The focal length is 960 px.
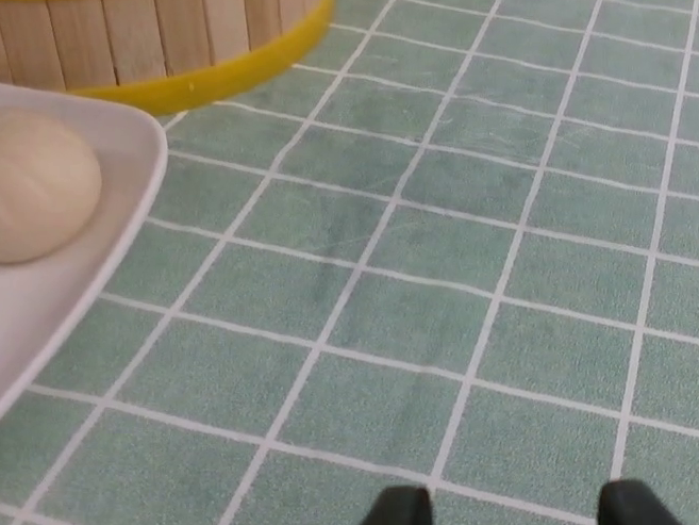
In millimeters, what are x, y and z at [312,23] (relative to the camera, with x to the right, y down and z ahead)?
(-16, -106, 442)

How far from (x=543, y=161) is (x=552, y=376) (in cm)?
11.8

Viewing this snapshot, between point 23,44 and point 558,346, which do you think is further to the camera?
point 23,44

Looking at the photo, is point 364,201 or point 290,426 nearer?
point 290,426

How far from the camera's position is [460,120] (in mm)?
404

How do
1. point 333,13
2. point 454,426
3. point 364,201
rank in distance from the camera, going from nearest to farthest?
point 454,426, point 364,201, point 333,13

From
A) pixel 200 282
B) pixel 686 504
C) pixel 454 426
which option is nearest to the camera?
pixel 686 504

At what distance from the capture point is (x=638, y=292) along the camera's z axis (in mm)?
322

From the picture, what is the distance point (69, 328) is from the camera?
28.6 centimetres

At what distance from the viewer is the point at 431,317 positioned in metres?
0.31

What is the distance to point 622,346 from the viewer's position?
0.30 metres

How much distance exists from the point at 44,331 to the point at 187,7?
148 millimetres

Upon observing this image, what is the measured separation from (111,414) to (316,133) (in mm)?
156

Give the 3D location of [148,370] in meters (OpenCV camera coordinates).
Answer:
(-0.059, 0.032, 0.298)

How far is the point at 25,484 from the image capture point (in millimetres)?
268

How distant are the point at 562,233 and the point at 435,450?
4.40 inches

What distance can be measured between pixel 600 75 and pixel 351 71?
112mm

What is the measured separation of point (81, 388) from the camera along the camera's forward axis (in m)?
0.29

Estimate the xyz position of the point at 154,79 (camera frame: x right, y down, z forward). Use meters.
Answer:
(-0.075, -0.071, 0.394)

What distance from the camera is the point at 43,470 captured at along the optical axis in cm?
27.1

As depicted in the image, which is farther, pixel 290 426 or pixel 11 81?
pixel 11 81

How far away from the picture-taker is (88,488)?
0.27 m

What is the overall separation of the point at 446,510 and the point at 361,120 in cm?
19.4
